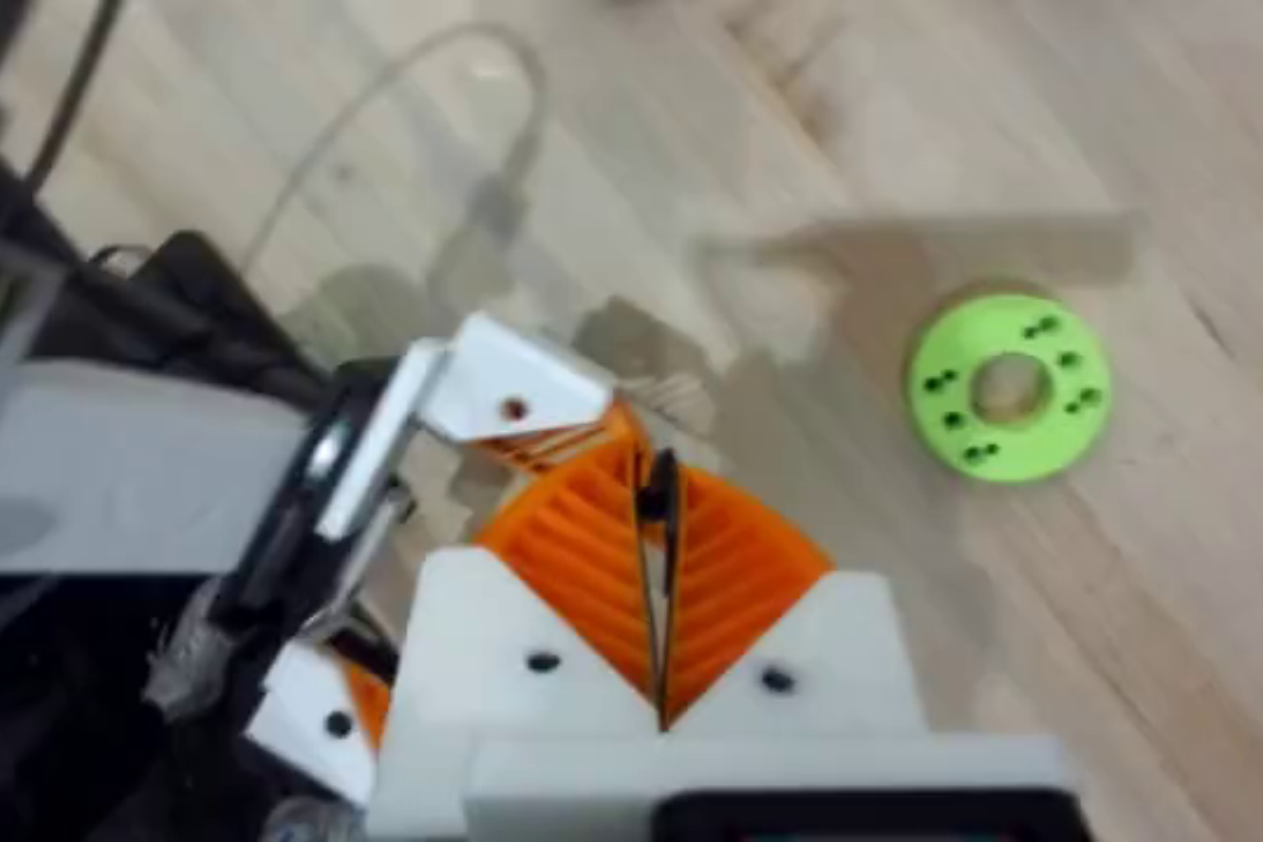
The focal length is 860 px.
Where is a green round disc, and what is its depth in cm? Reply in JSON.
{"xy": [1020, 447], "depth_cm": 40.1}
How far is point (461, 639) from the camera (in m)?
0.133
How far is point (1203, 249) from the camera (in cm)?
39.2
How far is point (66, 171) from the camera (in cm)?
48.5
